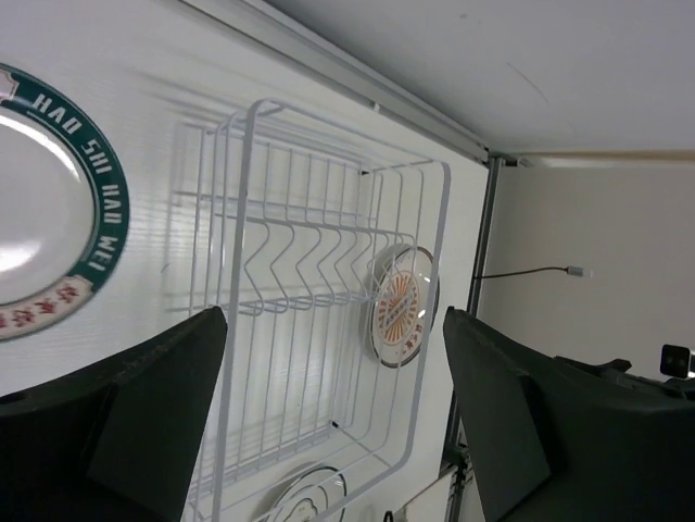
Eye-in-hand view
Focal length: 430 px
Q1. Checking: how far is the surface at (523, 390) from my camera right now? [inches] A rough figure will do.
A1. The surface at (523, 390) appears at a camera distance of 3in.

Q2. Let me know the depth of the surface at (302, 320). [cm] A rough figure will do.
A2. The z-distance from the camera to the surface at (302, 320) is 54cm.

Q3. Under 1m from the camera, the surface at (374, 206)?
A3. yep

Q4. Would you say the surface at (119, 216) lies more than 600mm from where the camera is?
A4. nope

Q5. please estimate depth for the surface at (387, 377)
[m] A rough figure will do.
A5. In camera coordinates, the surface at (387, 377) has a depth of 0.72m.

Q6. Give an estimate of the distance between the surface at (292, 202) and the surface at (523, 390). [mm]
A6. Going straight from the surface at (292, 202) to the surface at (523, 390) covers 437mm.

